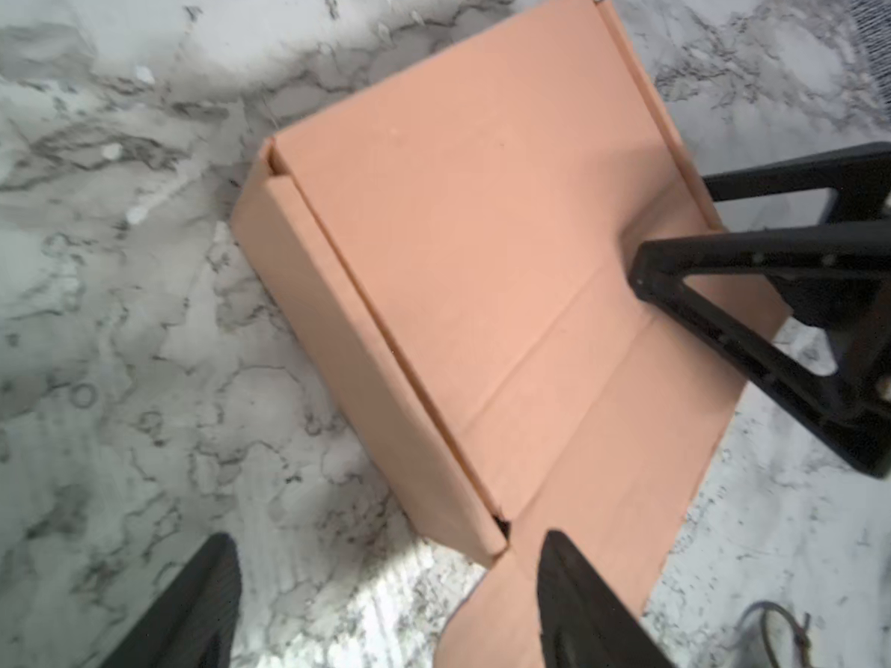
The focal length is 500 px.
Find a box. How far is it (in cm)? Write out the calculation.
Position in the image: (446, 214)
Edge pixels: (407, 69), (644, 602)
Apparent size = sqrt((644 - 407)^2 + (602 - 69)^2) = 583 px
Real size: about 14.2 cm
Depth = focal length * real size / apparent size = 500 * 14.2 / 583 = 12.2 cm
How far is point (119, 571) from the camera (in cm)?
11.3
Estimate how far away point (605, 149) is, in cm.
16.1
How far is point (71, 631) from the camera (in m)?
0.11
